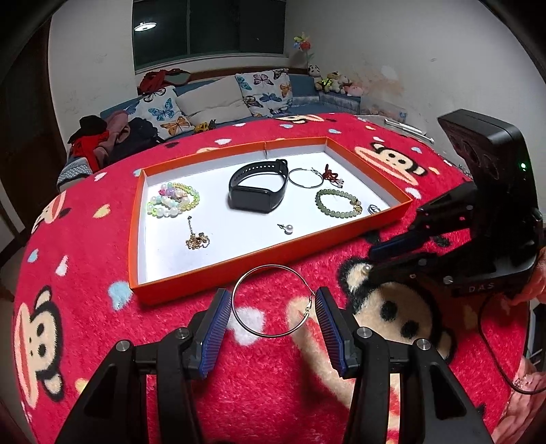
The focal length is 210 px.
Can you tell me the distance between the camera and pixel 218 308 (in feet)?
0.328

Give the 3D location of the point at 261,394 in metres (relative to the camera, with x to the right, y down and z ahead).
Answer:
(-0.008, 0.101, 0.108)

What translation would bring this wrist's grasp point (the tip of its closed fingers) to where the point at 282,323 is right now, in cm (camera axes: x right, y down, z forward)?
(0.6, 2.8, 1.3)

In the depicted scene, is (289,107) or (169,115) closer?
(169,115)

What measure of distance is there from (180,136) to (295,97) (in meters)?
1.304

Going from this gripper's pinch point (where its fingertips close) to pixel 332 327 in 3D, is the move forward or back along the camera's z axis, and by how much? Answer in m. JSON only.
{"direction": "back", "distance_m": 0.046}

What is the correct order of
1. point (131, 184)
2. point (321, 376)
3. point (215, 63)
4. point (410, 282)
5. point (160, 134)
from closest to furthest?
point (321, 376) < point (410, 282) < point (131, 184) < point (160, 134) < point (215, 63)

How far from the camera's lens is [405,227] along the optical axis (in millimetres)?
226

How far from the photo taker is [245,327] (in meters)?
0.141

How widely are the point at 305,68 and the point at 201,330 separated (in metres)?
3.025

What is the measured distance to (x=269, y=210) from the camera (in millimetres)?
221

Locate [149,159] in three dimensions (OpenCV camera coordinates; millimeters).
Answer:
(-233, -148, 325)

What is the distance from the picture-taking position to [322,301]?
0.348 feet

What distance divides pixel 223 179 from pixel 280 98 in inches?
74.80

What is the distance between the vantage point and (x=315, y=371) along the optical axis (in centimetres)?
12.0

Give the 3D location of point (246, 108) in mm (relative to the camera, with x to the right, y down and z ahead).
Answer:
(-241, -1131, 1575)

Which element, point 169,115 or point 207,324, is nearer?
point 207,324

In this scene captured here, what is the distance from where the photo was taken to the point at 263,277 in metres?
0.171

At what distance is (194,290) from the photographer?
151 millimetres

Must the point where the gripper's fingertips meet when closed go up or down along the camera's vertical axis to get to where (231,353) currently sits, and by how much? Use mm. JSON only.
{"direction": "down", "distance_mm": 45}

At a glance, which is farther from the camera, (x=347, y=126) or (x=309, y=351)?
(x=347, y=126)

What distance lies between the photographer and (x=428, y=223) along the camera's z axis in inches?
6.02

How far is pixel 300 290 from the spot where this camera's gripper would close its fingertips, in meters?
0.041

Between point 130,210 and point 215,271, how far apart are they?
0.177 meters

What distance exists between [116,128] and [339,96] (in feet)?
6.742

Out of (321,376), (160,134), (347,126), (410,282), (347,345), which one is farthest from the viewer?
(160,134)

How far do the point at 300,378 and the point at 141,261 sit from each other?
16.1 cm
